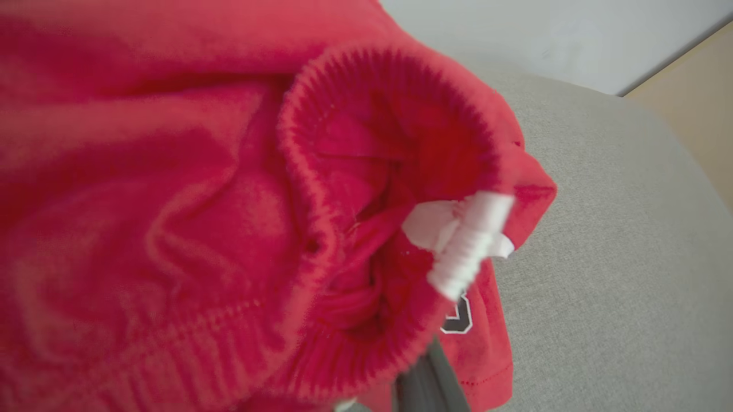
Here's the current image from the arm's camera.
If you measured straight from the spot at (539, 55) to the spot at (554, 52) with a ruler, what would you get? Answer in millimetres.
29 mm
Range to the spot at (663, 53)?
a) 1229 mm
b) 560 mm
b
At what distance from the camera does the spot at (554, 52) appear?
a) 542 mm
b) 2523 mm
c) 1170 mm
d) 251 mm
a
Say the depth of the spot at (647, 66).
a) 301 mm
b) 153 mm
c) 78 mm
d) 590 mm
d
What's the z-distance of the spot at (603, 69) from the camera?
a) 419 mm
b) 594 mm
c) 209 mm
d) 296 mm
b
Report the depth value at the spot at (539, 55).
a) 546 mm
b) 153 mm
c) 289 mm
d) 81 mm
a
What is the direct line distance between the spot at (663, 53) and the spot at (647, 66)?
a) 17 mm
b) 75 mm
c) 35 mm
c
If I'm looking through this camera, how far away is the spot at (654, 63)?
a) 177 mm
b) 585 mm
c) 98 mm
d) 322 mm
b
